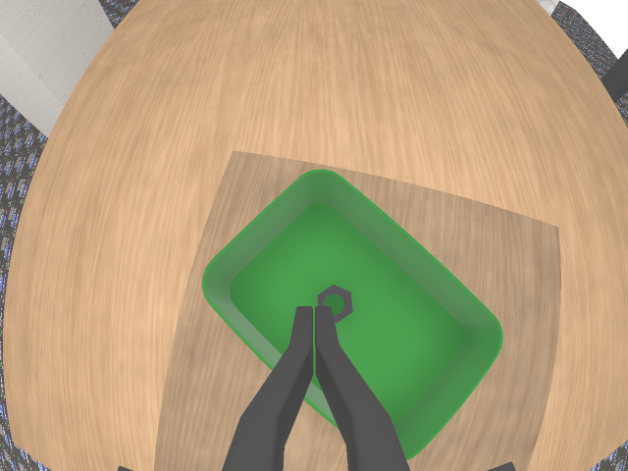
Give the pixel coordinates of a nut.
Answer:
(343,294)

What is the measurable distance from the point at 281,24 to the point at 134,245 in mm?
365

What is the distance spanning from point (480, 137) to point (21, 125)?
9.757ft

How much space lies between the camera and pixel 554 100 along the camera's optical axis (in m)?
0.31

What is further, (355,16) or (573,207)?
(355,16)

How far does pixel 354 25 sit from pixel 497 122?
0.813 ft

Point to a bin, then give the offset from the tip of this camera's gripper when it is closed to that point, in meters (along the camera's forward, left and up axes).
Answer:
(393,296), offset (0.078, -0.065, -0.004)

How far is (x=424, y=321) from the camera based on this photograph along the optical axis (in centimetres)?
21.4

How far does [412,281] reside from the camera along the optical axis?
225 mm

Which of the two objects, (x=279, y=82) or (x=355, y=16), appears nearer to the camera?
(x=279, y=82)

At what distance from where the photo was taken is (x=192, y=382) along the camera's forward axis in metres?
0.20

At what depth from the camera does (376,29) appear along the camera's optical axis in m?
0.34

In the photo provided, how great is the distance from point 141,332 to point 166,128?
0.732ft

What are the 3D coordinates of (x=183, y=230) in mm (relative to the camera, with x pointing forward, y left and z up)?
(243, 120, 5)

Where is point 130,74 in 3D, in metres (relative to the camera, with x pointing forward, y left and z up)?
(0.320, 0.282, 0.248)

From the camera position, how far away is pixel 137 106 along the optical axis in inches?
11.64

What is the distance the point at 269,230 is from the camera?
213mm

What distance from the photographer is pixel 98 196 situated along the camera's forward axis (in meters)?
0.26

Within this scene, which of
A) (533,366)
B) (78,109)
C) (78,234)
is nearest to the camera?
(533,366)
